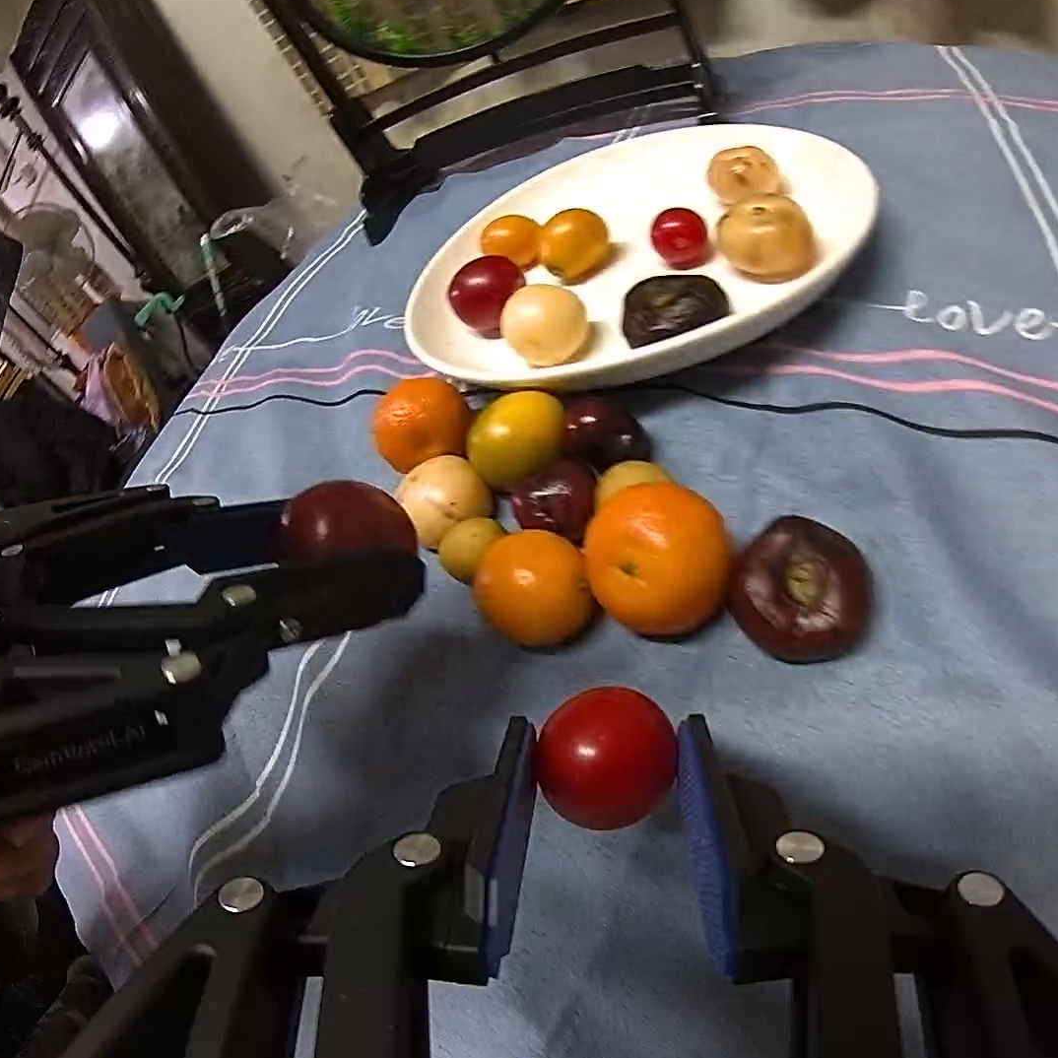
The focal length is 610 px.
Starting a slow downward pan at the top of the picture, which would a viewer see before the other: the red tomato at 610,749 or the large orange at 659,549?
a. the red tomato
b. the large orange
Answer: b
If the red tomato at 610,749 got shoved toward the dark wrinkled fruit at 802,598, would it move to the right from the camera's view?
a. no
b. yes
Answer: b
To make 'the large orange at 659,549 is ___ the camera than the red tomato at 610,749' true, which would you put in the blank, closer to or farther from?
a. farther from
b. closer to
Answer: a
